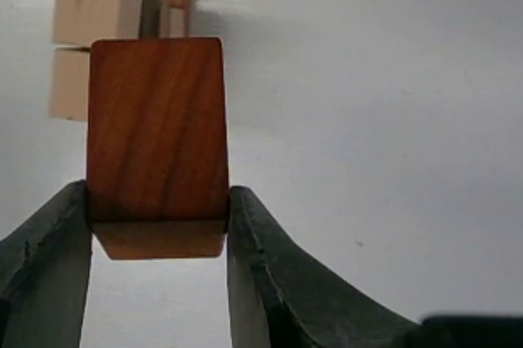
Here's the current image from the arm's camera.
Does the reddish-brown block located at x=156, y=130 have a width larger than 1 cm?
yes

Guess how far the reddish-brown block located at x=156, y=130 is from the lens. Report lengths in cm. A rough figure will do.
Roughly 14 cm from the viewpoint.

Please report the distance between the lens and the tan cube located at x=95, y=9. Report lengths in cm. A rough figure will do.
28 cm.

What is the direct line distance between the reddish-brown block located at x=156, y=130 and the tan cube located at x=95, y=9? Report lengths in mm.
149 mm

